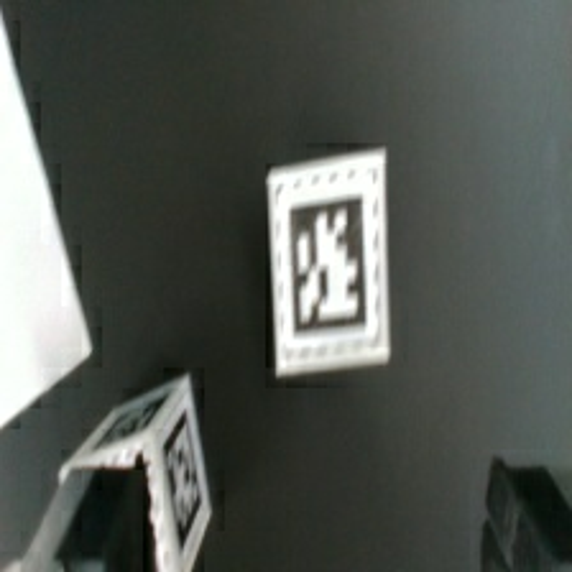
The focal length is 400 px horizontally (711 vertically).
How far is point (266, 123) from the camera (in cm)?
13.7
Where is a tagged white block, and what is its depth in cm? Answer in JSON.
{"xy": [328, 223], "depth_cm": 10.8}
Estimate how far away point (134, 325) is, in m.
0.148
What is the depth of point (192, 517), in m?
0.136
